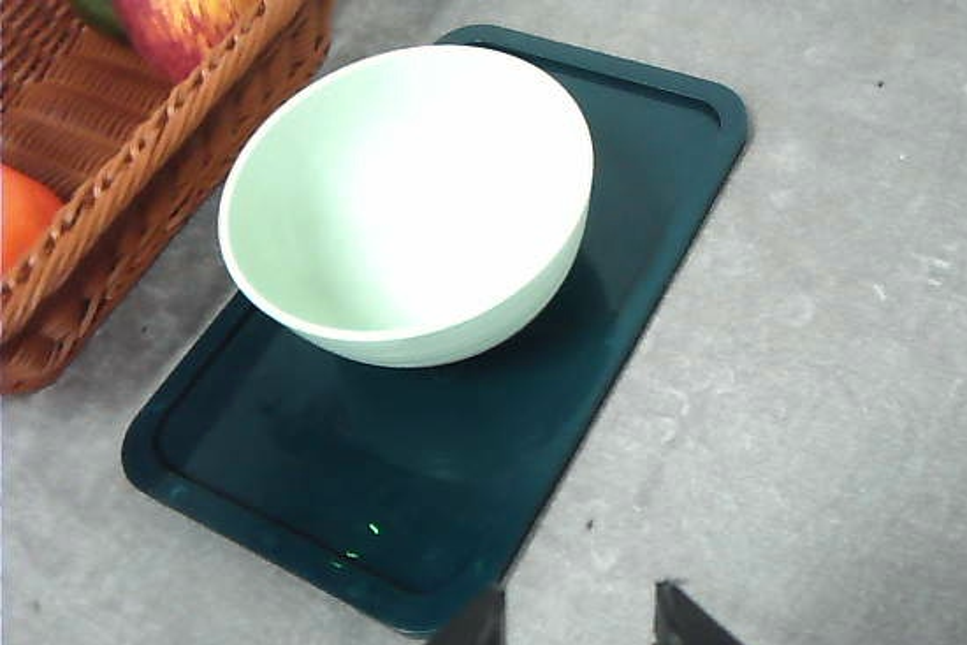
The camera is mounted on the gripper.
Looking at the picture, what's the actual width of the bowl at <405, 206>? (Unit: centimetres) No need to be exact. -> 12 cm.
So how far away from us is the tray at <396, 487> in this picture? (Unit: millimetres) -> 292 mm.
